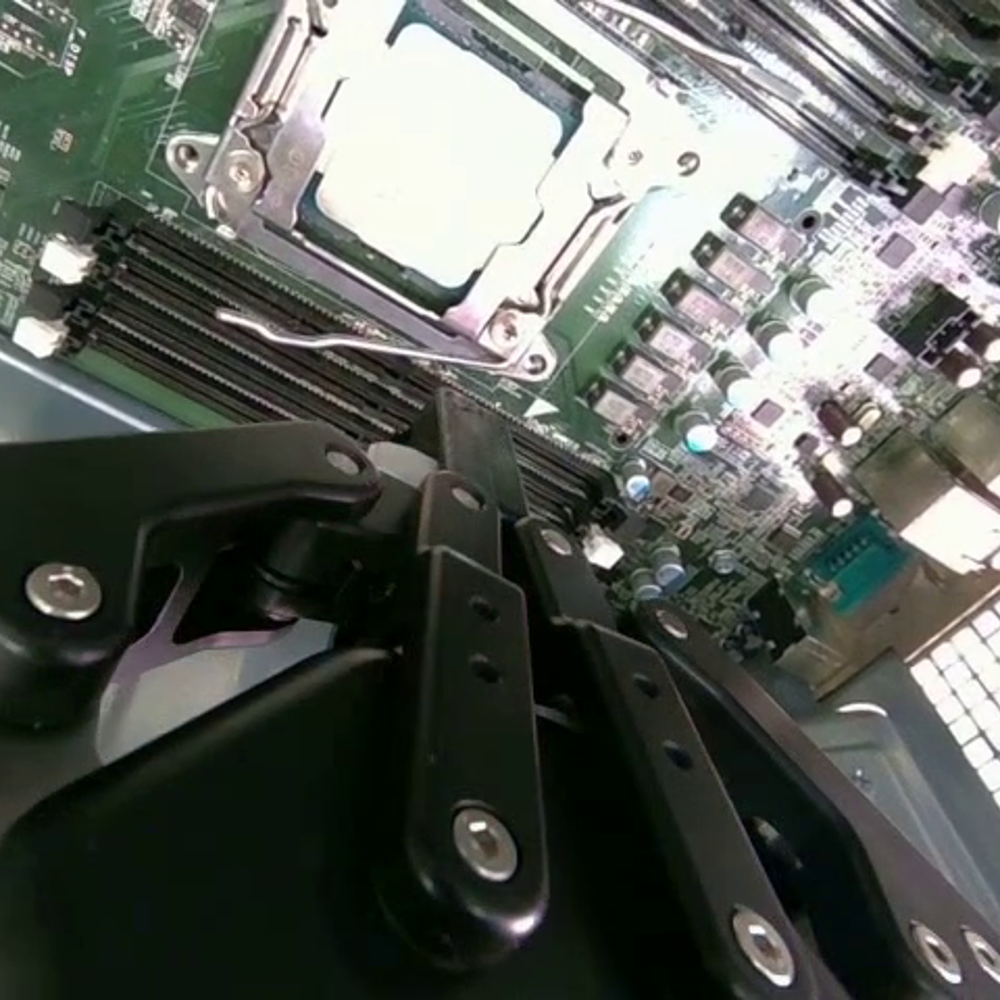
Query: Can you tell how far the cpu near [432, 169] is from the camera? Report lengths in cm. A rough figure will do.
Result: Close to 18cm.
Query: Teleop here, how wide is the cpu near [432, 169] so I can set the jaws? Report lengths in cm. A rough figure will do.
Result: I'd put it at 4cm.
